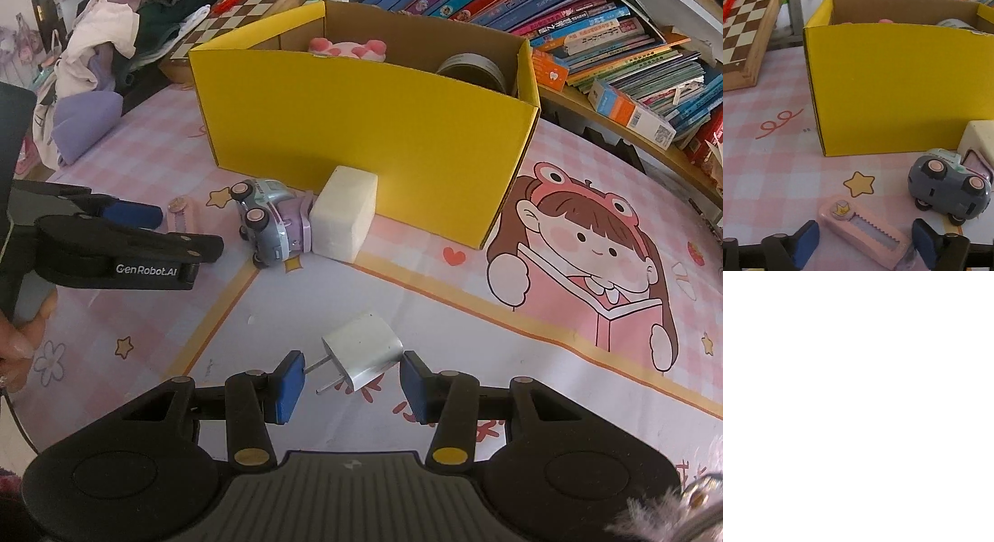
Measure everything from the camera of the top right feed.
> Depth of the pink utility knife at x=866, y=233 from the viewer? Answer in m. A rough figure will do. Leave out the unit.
0.15
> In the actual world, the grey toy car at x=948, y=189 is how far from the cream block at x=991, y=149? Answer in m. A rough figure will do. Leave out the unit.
0.05
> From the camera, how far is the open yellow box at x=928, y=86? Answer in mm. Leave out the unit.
159
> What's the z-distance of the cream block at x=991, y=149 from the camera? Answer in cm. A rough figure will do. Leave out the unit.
16
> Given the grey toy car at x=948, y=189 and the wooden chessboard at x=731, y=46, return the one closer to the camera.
grey toy car
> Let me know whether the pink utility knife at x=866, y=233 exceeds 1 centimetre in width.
yes
